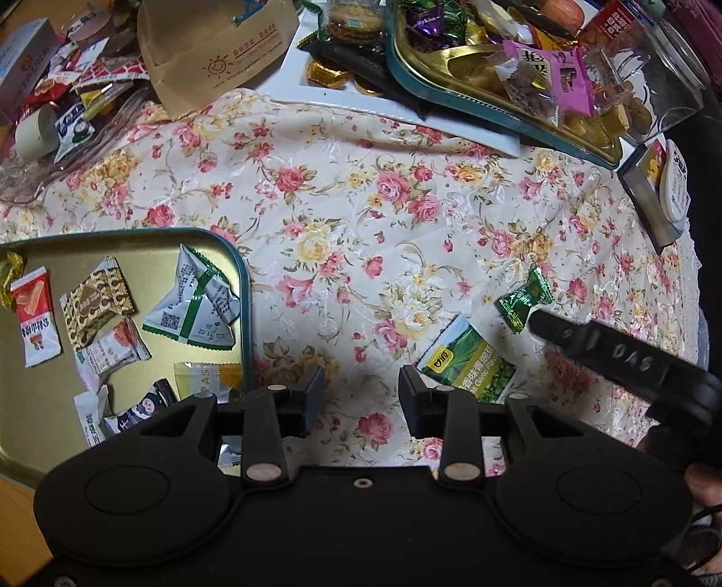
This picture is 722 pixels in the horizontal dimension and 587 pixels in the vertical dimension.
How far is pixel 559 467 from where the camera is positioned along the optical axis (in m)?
0.055

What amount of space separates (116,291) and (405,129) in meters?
0.261

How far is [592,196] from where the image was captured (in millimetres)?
295

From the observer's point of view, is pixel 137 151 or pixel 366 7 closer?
pixel 137 151

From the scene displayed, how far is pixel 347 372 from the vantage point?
0.237 meters

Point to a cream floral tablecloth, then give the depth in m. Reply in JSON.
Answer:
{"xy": [361, 217], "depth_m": 0.252}

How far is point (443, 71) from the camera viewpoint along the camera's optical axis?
0.211 meters

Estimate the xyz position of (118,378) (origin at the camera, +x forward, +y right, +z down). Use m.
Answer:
(0.202, -0.189, 0.064)

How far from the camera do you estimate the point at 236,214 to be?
0.774 feet

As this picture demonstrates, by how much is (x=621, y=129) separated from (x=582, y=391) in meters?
0.296

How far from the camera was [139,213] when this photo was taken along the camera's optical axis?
221 mm

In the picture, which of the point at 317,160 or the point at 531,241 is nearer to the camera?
the point at 317,160

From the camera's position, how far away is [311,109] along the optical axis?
0.233 m

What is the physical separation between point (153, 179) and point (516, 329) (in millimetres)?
320

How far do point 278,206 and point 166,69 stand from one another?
0.155m

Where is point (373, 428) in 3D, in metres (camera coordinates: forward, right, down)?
(0.235, 0.006, 0.099)

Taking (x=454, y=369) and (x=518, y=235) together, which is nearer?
(x=454, y=369)

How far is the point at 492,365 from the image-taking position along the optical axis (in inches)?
9.94
